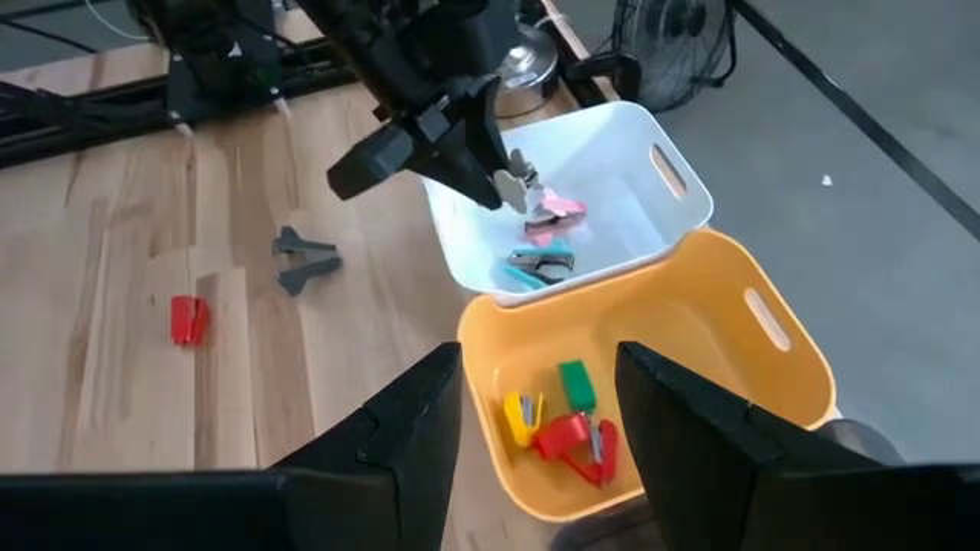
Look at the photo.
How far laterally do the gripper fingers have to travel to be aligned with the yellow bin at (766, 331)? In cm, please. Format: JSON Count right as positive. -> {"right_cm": 16.8}
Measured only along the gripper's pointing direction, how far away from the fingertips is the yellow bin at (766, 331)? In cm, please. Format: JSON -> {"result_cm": 19.9}
